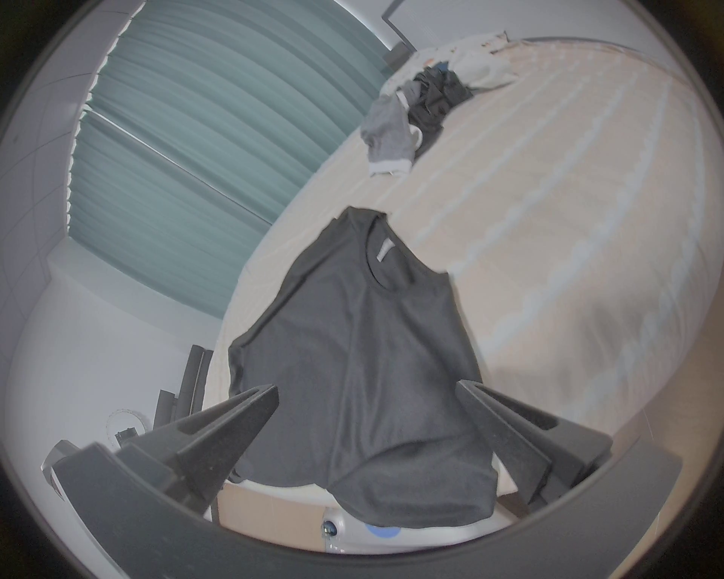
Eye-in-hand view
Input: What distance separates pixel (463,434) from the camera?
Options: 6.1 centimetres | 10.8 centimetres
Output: 10.8 centimetres
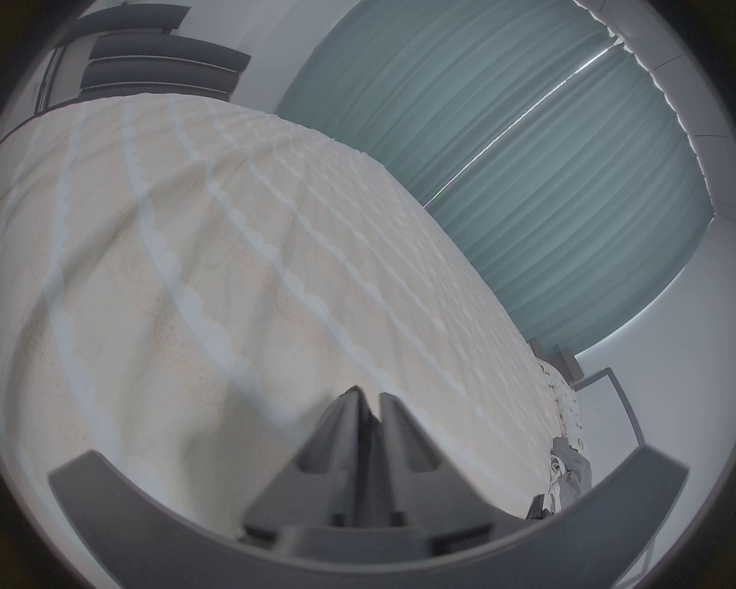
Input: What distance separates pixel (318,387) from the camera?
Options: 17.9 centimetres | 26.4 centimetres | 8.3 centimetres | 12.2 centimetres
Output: 12.2 centimetres
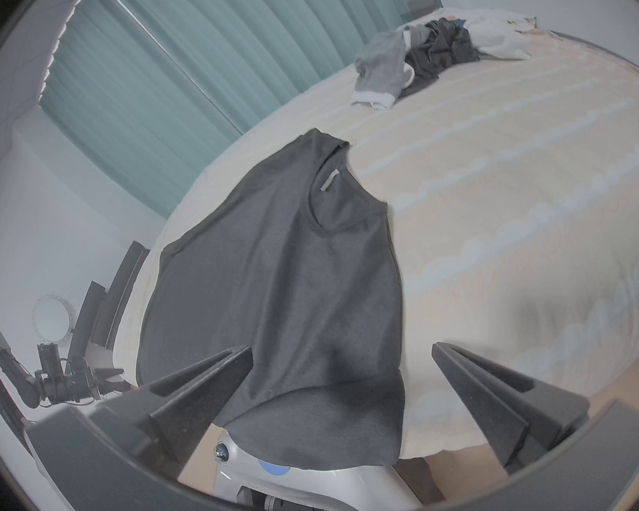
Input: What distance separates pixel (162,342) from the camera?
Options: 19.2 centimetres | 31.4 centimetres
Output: 31.4 centimetres
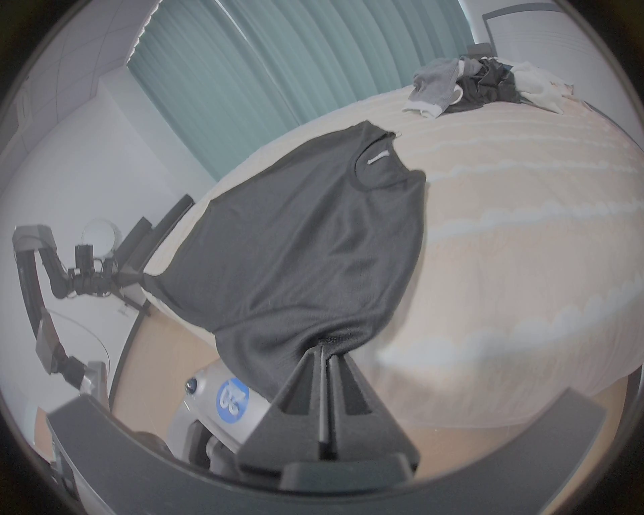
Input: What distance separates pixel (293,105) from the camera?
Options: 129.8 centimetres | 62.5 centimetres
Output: 129.8 centimetres
